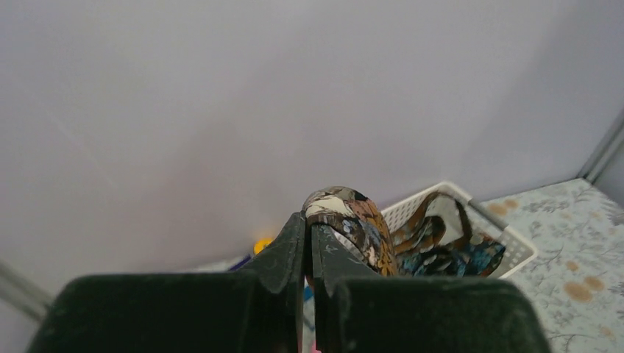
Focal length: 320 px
I want to know how far the point at x=145, y=200 is from the camera. (in centimeters) Answer: 49.7 cm
From this vantage point, how far off is the point at x=594, y=160 (centimeters)? Answer: 71.9 cm
What's the distance to the point at x=19, y=174 from the camera position (centimeters)? Answer: 41.9 cm
So how far away from us is the point at x=547, y=109 in this picture (centimeters)? Answer: 58.6 cm
How far away does the point at x=64, y=234 sit from the point where this was shot (centimeters)? Answer: 50.3 cm
Could you estimate how far the point at x=225, y=269 is from the camera (centimeters)? Answer: 62.0 cm
